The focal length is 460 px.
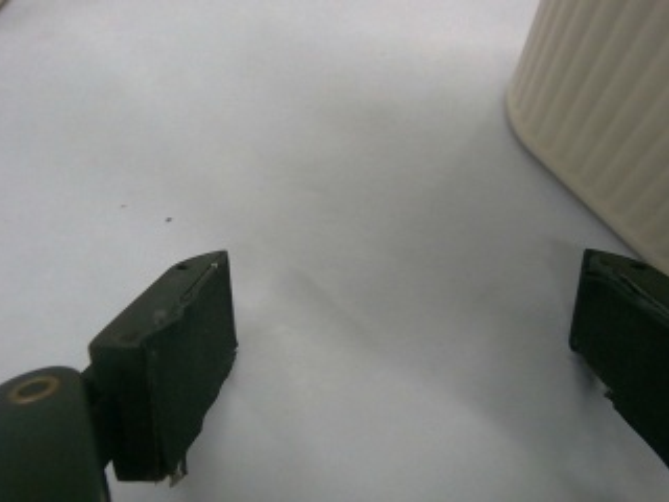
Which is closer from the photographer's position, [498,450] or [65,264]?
[498,450]

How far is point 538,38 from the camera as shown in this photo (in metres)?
0.106

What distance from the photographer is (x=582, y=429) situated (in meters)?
0.091

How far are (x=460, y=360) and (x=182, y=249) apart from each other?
7.3 cm

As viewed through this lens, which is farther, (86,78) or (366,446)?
(86,78)

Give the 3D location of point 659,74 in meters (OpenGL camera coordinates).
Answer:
(0.061, 0.033, -0.081)

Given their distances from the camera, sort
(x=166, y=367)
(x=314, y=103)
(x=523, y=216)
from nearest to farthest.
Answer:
(x=166, y=367) → (x=523, y=216) → (x=314, y=103)

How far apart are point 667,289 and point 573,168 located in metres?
0.050

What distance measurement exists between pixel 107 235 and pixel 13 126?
53 millimetres

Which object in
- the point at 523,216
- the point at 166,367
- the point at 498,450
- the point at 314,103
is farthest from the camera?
the point at 314,103

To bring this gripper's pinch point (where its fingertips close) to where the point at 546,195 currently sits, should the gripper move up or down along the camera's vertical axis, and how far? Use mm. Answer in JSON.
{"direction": "up", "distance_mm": 21}

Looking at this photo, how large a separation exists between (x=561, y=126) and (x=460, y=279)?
45 millimetres

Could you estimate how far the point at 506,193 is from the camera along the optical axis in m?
0.118

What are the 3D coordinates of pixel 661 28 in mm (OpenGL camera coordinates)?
(59, 40, -77)

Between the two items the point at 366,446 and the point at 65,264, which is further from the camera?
the point at 65,264

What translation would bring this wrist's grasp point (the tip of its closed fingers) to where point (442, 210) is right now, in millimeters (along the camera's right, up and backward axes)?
(12, 17, -5)

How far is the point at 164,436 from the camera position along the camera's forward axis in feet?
0.208

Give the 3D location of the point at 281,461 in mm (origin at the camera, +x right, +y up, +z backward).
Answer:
(-11, -43, -93)

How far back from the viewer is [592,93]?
96 millimetres

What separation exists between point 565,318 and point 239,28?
135 mm

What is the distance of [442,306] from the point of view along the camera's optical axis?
105 millimetres

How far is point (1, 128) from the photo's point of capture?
0.140m

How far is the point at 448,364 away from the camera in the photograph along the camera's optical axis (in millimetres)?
99

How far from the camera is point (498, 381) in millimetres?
97

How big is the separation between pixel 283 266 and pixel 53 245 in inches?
2.36

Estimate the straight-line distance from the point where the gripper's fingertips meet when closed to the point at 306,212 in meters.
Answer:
0.029

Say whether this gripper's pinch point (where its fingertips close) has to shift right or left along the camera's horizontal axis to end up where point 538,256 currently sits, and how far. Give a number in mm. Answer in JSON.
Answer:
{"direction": "right", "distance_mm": 34}
